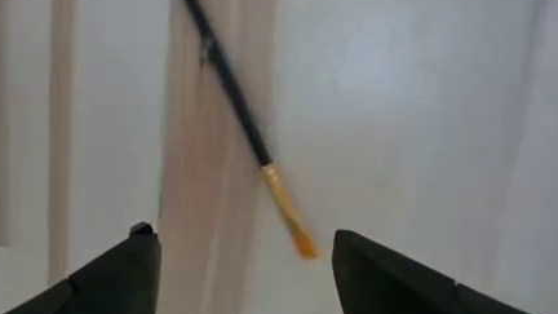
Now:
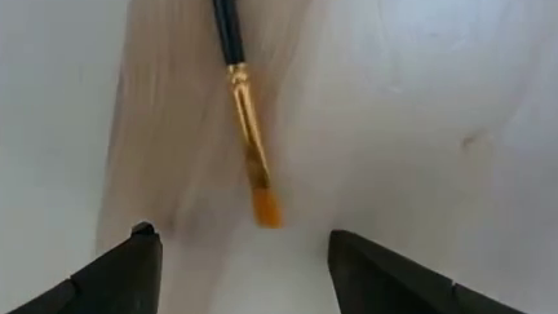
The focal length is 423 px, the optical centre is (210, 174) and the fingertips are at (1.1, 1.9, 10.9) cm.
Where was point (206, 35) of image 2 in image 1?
[237, 148]
